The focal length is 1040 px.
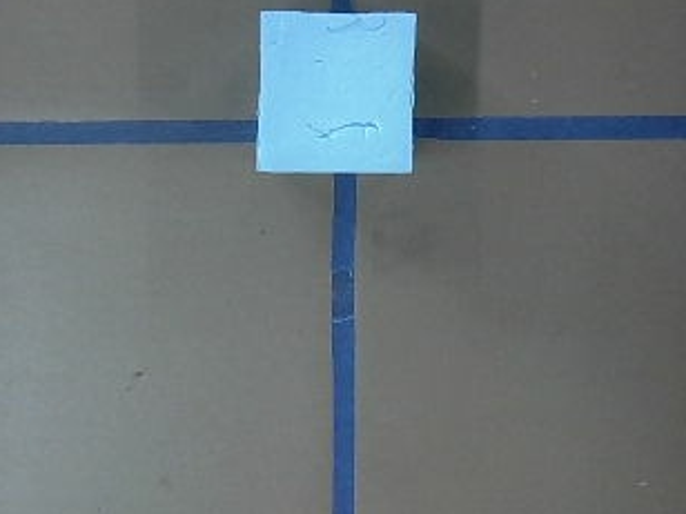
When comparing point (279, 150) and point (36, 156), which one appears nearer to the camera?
point (279, 150)

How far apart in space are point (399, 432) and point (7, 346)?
0.183 meters

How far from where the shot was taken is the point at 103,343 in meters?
0.466

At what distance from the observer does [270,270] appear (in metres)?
0.462

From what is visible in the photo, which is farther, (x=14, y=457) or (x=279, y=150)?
(x=14, y=457)

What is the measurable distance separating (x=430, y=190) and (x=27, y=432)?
21.5 cm

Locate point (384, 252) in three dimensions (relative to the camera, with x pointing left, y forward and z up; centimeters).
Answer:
(-1.8, 46.2, 0.2)

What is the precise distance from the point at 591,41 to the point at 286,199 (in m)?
0.148

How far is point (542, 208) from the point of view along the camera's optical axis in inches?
18.08

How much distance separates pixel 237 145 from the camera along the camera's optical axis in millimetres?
455

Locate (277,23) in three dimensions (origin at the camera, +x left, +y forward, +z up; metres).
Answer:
(0.025, 0.390, 0.087)

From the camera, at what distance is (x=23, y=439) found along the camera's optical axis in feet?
1.548

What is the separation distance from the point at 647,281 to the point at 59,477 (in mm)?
282

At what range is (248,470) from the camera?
18.67 inches

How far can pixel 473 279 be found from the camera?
0.463 metres

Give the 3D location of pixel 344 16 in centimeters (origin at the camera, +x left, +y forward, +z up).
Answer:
(0.0, 39.1, 9.0)

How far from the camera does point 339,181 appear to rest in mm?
458

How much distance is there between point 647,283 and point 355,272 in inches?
5.10

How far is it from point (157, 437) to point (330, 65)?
192 mm

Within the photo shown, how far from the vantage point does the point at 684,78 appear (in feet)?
1.484

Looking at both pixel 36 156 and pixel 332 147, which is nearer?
pixel 332 147
